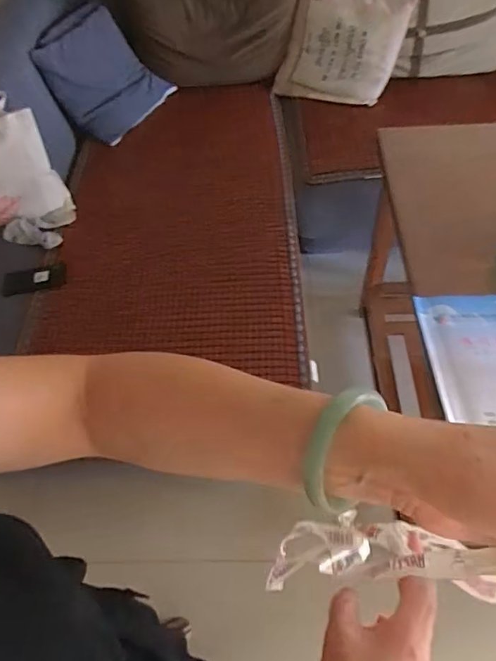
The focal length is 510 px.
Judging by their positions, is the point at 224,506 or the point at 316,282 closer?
the point at 224,506

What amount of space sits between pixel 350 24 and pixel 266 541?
1.569 metres

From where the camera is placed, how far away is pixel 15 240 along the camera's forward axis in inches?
53.53

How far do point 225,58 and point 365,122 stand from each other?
1.781ft

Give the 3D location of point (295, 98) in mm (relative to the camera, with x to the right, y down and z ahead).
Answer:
(168, -823, 1735)

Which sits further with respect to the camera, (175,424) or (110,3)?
(110,3)

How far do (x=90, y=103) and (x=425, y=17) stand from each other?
1.115 metres

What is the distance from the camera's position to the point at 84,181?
1.560 m

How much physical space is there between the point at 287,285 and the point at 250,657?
84.9cm

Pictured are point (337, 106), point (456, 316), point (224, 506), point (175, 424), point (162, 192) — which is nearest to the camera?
point (175, 424)

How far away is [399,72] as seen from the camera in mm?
1752

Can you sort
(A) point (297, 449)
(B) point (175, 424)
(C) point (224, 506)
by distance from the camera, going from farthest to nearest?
(C) point (224, 506)
(B) point (175, 424)
(A) point (297, 449)

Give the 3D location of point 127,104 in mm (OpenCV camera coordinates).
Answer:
(-399, -749, 1614)

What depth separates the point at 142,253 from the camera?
140.0 cm

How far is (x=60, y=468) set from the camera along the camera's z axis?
1410mm

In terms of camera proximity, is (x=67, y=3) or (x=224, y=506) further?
(x=67, y=3)

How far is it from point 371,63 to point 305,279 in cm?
75.0

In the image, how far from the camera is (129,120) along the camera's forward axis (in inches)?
63.35

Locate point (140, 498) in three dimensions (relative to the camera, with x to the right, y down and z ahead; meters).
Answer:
(-0.287, 0.443, 1.417)

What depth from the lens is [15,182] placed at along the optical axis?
131.0 cm

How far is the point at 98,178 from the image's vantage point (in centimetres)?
156.3

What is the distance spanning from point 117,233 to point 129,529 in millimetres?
788

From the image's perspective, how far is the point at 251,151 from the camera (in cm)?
165.1
